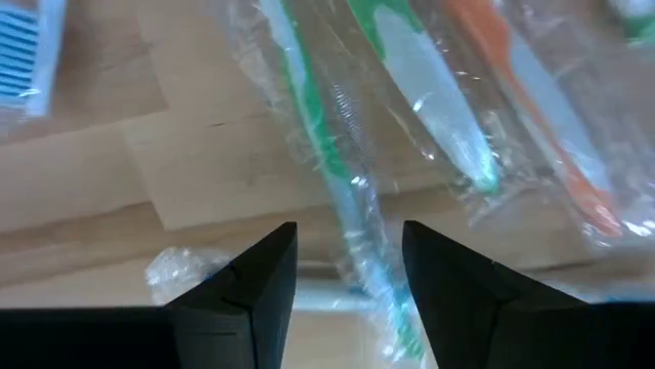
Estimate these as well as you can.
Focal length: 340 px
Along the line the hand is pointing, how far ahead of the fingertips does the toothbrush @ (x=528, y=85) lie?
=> Approx. 0.9 cm.
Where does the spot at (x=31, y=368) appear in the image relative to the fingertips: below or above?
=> The spot at (x=31, y=368) appears below the fingertips in the image.
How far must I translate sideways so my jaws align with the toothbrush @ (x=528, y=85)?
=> 5.1 cm to the right, roughly.
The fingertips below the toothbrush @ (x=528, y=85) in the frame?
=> Yes.
